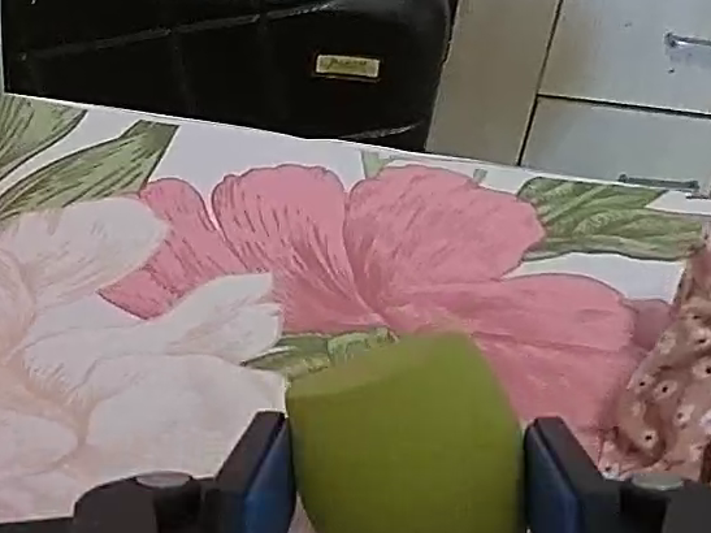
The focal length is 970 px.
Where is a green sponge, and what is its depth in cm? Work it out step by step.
Pixel: (407, 433)
Endpoints: (304, 506), (519, 479)
Apparent size = sqrt((519 - 304)^2 + (506 - 479)^2) = 217 px
Actual size: about 3.2 cm
Distance from the camera = focal length * actual size / apparent size = 970 * 3.2 / 217 = 14.3 cm
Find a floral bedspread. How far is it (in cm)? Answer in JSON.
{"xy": [112, 286], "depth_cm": 23.5}
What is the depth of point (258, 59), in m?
0.727
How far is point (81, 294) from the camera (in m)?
0.231
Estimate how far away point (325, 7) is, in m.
0.715
